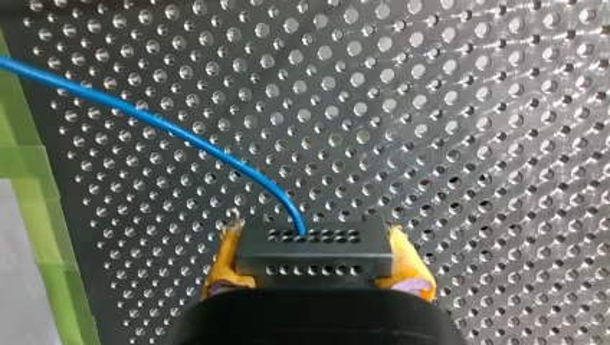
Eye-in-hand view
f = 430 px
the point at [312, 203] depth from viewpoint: 330mm
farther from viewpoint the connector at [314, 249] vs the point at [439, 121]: The point at [439, 121]
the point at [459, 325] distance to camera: 348mm
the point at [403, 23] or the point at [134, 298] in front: The point at [403, 23]
